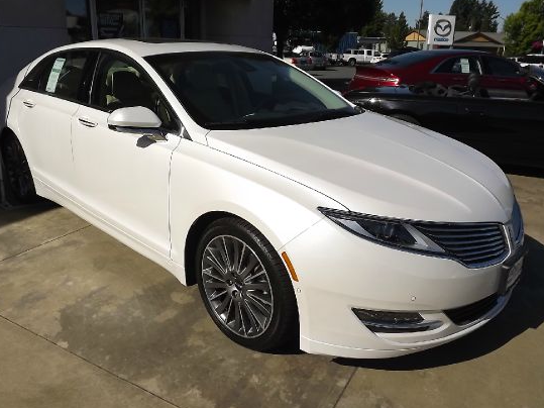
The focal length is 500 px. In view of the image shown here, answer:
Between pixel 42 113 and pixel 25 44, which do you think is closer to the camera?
pixel 42 113

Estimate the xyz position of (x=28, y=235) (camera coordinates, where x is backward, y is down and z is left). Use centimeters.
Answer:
(-405, 26, 198)

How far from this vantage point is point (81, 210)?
3641 mm

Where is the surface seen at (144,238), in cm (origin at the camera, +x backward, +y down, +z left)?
(-306, 21, 78)

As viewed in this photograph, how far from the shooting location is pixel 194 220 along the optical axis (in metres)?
2.67

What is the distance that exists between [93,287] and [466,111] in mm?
4921

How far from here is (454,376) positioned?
254cm

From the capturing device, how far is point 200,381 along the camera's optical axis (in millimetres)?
2433

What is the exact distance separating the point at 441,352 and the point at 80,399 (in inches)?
72.7

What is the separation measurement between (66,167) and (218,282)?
1.71 meters

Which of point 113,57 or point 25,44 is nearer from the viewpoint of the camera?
point 113,57

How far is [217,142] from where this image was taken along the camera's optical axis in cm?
264

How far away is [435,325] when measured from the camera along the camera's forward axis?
7.56ft

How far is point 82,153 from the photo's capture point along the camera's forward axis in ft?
11.3

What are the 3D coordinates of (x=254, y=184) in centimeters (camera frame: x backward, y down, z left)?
(-237, -9, 8)

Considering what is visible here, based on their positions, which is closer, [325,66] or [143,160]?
[143,160]

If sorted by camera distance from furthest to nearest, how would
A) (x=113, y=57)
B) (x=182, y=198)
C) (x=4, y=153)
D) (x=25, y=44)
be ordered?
(x=25, y=44) → (x=4, y=153) → (x=113, y=57) → (x=182, y=198)

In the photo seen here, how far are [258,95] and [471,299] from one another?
186cm

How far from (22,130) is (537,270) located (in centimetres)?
423

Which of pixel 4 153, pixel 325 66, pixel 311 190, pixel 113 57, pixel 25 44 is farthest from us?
pixel 325 66

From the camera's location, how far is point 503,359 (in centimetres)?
268

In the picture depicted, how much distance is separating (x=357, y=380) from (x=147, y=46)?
8.17 ft

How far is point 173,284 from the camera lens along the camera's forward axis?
3.34 meters
